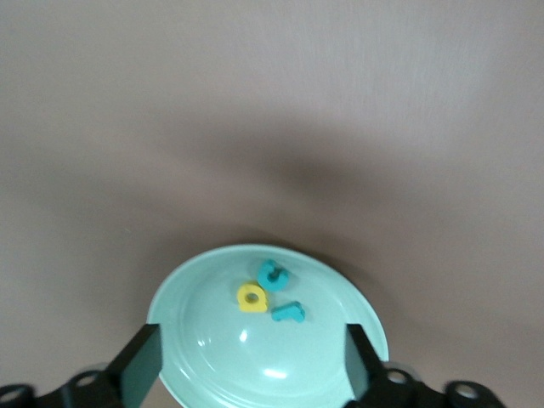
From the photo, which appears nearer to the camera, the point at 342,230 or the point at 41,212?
the point at 342,230

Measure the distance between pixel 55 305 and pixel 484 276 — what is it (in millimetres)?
380

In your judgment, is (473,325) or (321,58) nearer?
(321,58)

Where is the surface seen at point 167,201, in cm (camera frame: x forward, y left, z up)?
(26.6, 8.7, 0.5)

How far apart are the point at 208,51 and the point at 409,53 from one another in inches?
5.22

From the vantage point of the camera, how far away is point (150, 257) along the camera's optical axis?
28.5cm

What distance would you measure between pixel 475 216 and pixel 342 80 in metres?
0.14

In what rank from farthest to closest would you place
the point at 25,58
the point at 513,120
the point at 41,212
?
the point at 41,212 → the point at 25,58 → the point at 513,120

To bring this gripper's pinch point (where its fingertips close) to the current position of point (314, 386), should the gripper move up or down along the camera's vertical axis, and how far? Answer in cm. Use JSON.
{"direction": "down", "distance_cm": 9.7}

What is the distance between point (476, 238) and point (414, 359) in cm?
11.6

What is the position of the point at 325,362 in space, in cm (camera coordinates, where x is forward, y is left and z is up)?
(28.5, -4.5, -13.4)

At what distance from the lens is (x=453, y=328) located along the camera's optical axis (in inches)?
10.36

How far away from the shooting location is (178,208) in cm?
26.6

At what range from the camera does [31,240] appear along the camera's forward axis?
11.70 inches

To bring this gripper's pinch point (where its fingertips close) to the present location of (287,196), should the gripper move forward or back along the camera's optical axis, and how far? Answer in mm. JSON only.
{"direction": "forward", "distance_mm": 85}

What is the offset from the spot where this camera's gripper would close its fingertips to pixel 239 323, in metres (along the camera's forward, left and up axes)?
(0.123, 0.021, -0.039)

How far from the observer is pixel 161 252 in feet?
0.92

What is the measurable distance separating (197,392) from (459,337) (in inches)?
9.23

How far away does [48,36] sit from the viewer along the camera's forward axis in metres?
0.24

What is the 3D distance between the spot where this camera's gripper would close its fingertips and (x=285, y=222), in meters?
0.11

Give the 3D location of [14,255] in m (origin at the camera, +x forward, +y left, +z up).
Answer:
(0.305, 0.243, -0.045)

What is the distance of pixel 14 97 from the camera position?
256 millimetres

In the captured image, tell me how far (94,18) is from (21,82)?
8.0 cm

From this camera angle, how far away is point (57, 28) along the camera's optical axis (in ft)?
0.77

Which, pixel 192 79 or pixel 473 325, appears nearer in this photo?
pixel 192 79

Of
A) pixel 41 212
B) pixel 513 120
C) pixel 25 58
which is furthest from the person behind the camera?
pixel 41 212

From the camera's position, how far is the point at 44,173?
0.27 m
